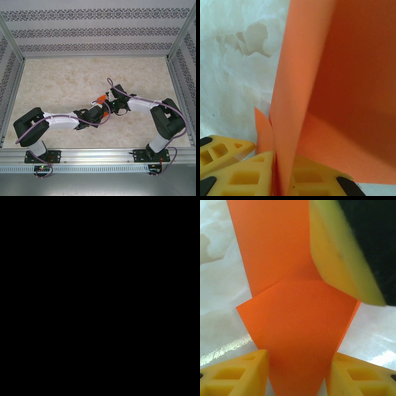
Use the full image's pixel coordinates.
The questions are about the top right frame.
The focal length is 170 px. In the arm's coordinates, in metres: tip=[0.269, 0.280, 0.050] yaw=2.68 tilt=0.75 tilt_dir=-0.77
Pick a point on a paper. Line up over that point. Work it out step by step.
Paper: at (340, 76)
Where the gripper would land: (301, 141)
Error right in the picture ~ 0.018 m
Error up in the picture ~ 0.044 m
Picture right, in the arm's axes = (cos(yaw), sin(yaw)) = (cos(2.68), sin(2.68)) = (-0.895, 0.445)
Picture up, in the arm's axes = (-sin(yaw), cos(yaw)) = (-0.445, -0.895)
Move = error right * picture right + error up * picture up = 0.018 * (-0.895, 0.445) + 0.044 * (-0.445, -0.895) = (-0.036, -0.031) m
Goal = tip + move = (0.269, 0.280) + (-0.036, -0.031) = (0.233, 0.249) m
Distance to move = sqrt((-0.036)**2 + (-0.031)**2) = 0.048 m
Already lined up (within 0.02 m)? 0.048 >= 0.02, so no
